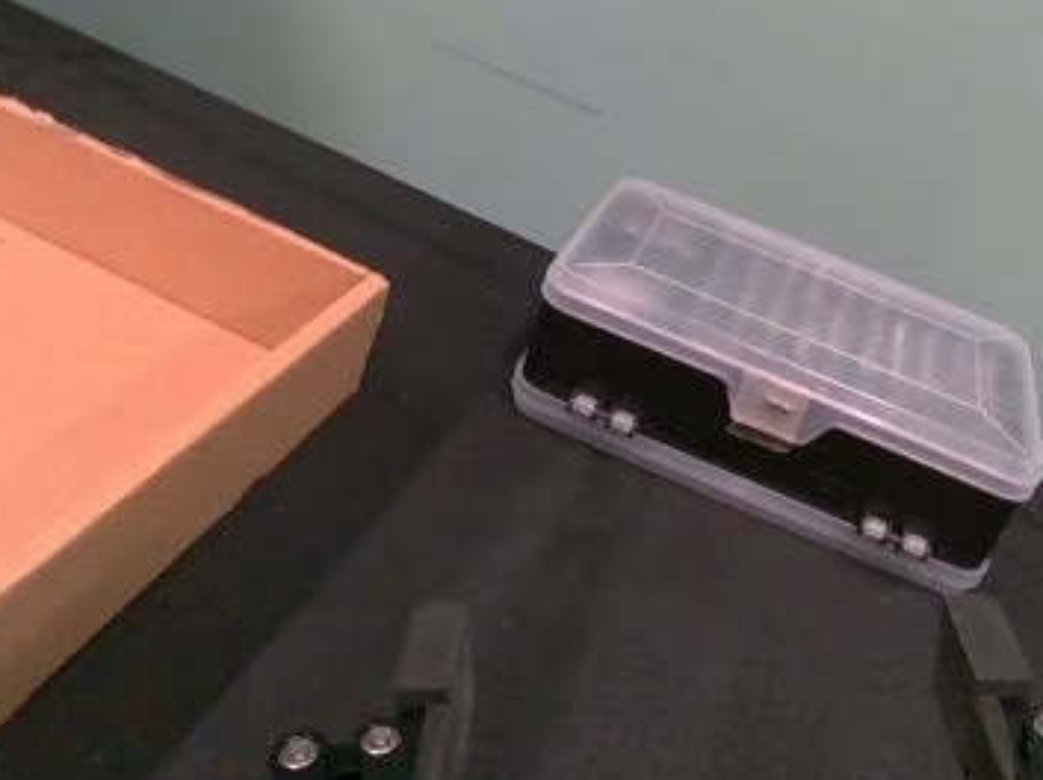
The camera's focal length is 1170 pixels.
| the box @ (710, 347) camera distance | 13 inches. |
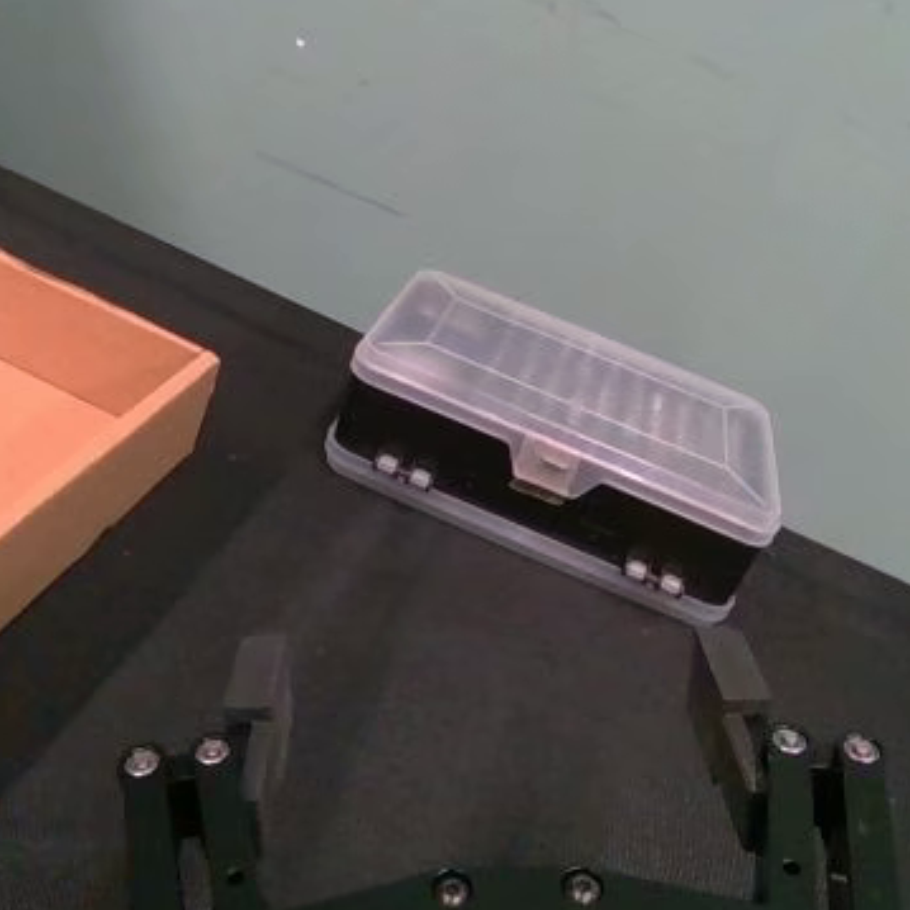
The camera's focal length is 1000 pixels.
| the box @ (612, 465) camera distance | 13 inches. |
